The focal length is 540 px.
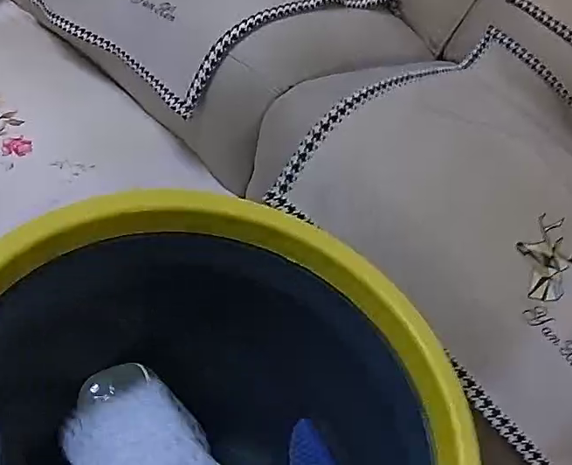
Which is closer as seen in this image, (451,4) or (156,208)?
(156,208)

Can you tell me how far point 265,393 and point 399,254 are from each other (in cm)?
41.1

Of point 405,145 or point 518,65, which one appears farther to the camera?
point 518,65

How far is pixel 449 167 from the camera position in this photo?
2.297 ft

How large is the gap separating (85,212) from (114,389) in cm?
11.5

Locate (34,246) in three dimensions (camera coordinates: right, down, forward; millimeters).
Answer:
(-98, 4, 196)

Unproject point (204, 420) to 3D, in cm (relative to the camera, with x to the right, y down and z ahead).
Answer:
(-4.9, 12.0, 32.7)

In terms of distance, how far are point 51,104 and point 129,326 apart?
2.723ft

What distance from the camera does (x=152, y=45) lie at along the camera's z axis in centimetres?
84.5

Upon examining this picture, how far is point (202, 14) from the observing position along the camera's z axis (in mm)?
802

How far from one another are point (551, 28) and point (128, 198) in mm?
1020

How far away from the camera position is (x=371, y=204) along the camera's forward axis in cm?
68.5

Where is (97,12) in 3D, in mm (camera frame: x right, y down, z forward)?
(-327, -422, 908)

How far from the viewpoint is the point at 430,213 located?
2.187ft

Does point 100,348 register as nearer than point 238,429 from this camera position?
Yes

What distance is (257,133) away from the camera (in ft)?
2.60

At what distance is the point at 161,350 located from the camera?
0.29 metres

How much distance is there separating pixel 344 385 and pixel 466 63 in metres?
0.94

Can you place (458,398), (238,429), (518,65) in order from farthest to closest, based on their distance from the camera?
1. (518,65)
2. (238,429)
3. (458,398)

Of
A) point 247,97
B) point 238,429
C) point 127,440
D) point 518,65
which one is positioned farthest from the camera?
point 518,65

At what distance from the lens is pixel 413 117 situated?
733 mm

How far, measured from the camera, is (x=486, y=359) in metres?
0.63

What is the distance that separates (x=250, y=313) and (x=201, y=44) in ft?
2.06
